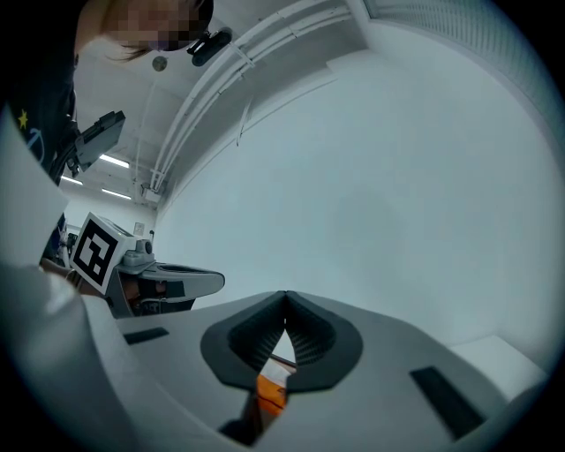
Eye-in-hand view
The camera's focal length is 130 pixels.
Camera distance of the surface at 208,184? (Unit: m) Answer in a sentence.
The range from the camera to the surface at 208,184 is 1.331 m.
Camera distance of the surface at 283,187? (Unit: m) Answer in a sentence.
The range from the camera to the surface at 283,187 is 0.670 m.
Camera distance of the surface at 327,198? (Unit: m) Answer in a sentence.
The range from the camera to the surface at 327,198 is 0.522 m.
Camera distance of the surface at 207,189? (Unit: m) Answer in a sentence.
The range from the camera to the surface at 207,189 is 1.309 m.
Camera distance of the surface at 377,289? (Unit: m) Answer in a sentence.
The range from the camera to the surface at 377,289 is 0.344 m.
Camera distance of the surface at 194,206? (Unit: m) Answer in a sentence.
The range from the camera to the surface at 194,206 is 1.466 m.
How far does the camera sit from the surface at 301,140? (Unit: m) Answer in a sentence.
The distance from the camera to the surface at 301,140 is 0.683 m.
